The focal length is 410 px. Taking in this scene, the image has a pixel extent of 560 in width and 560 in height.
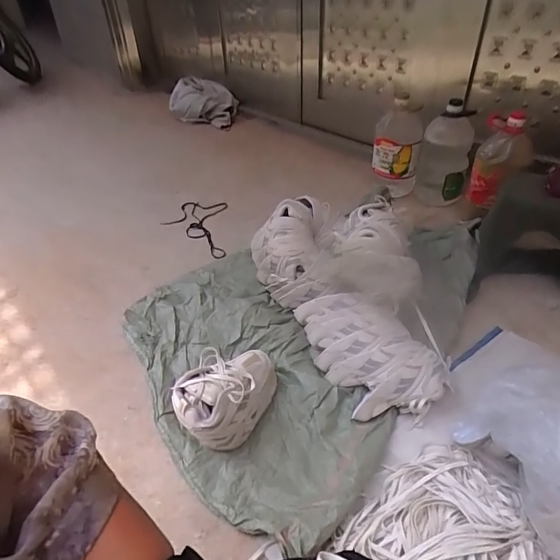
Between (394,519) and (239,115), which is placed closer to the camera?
(394,519)

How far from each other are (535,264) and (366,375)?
30.50 inches

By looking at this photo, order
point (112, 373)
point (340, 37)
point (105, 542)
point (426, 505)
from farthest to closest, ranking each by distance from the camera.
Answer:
point (340, 37) > point (112, 373) > point (426, 505) > point (105, 542)

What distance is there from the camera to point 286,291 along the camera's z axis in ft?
3.52

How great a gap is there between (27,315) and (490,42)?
5.418 feet

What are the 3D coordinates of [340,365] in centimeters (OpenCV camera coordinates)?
(13.0, 18.4, 88.0)

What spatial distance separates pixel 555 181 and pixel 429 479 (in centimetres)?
81.3

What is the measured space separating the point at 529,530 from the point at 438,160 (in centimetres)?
114.5

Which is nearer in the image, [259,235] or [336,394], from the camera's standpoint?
[336,394]

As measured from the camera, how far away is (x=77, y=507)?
0.773ft

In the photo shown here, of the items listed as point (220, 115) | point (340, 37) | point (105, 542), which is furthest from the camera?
point (220, 115)

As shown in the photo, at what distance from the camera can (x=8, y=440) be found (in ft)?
0.76

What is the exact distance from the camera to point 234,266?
1244 millimetres

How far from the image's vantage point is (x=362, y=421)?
32.47 inches

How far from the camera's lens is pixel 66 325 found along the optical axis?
1170 mm

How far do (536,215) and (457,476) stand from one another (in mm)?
684

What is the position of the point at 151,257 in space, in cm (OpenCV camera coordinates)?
(-44.7, -7.8, 142.1)

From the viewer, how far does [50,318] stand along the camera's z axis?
1181 millimetres

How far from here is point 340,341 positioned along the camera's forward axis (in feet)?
2.98

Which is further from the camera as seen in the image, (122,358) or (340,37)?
(340,37)

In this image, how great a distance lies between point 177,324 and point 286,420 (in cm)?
38.5

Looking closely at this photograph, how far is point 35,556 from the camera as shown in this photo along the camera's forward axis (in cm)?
21.7

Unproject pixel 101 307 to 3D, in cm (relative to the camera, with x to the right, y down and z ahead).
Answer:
(-53.2, 8.3, 122.1)
